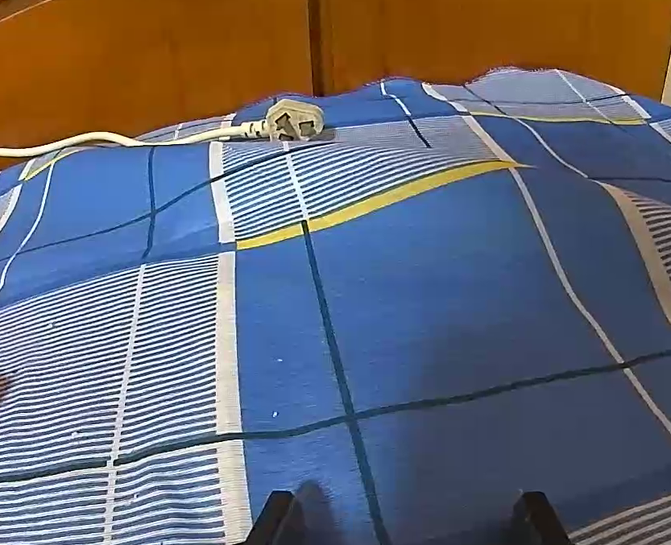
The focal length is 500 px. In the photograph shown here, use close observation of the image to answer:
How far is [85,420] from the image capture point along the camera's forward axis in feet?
0.490

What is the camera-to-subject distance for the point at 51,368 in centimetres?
17.3

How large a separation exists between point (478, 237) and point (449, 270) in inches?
0.82

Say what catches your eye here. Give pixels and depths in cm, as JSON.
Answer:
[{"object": "plug", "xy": [293, 121], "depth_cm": 30.8}]

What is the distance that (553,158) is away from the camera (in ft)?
0.954

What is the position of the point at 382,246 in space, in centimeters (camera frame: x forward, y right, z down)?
(20.7, 1.9, -1.1)

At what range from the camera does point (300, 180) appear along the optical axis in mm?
238

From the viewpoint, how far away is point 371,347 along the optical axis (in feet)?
0.538

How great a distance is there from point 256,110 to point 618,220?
0.303m

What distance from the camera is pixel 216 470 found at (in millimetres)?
129

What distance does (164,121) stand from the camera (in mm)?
411

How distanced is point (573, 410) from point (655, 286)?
79 mm

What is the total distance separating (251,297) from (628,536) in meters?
0.154

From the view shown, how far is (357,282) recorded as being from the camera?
192mm

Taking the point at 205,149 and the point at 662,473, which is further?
the point at 205,149

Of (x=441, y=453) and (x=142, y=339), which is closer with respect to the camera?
(x=441, y=453)

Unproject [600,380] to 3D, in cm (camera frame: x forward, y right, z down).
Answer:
(14.2, 8.6, 3.3)

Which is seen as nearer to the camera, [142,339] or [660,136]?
[142,339]
